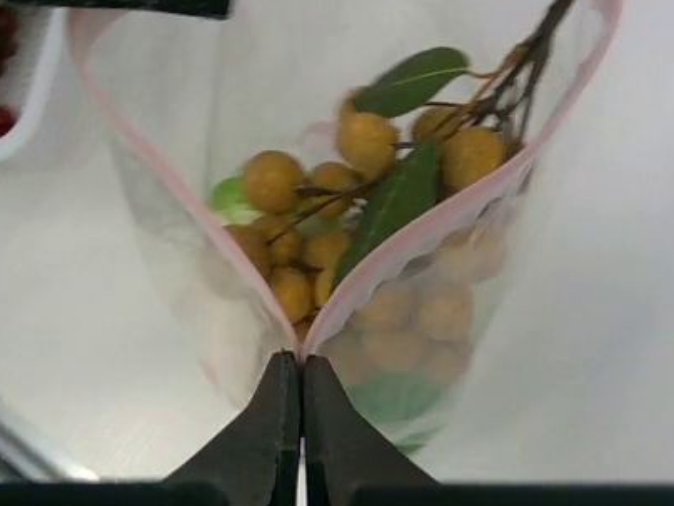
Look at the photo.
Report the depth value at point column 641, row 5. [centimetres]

approx. 51.8 cm

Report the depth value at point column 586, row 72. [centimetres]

approx. 50.1 cm

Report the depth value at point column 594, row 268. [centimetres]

approx. 46.7 cm

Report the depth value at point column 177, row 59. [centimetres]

approx. 54.0 cm

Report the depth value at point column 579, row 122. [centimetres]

approx. 49.6 cm

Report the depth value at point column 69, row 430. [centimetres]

approx. 46.4 cm

